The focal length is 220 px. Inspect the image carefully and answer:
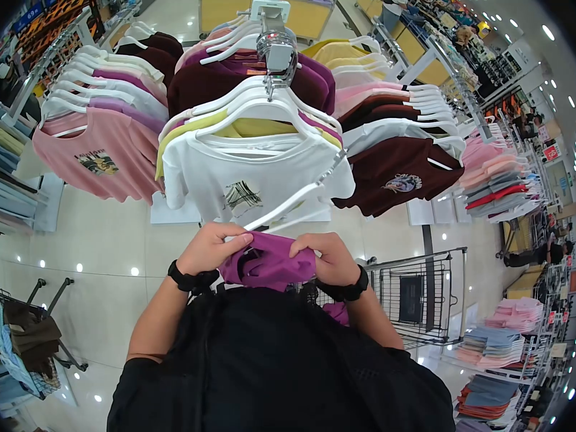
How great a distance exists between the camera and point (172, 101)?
0.466 metres

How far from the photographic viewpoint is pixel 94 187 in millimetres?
628

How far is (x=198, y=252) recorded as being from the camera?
341 millimetres

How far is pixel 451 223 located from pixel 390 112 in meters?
2.269

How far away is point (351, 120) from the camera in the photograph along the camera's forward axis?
61.7 cm

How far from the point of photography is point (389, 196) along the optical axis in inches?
33.78

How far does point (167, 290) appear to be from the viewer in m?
0.323

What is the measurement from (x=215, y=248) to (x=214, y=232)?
26 mm

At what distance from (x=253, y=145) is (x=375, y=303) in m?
0.383

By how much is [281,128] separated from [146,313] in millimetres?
438

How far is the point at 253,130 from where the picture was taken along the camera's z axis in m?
0.399

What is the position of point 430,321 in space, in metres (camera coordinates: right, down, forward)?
(1.531, 1.103, 1.793)

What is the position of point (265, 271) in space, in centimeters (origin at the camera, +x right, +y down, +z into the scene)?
(-4.0, 9.7, 37.9)

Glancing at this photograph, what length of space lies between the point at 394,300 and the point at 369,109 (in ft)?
3.439

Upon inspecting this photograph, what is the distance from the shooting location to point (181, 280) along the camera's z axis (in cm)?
33.9

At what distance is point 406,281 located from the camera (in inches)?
41.65

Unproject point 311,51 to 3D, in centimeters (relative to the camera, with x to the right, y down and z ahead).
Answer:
(12.0, -80.9, 86.1)
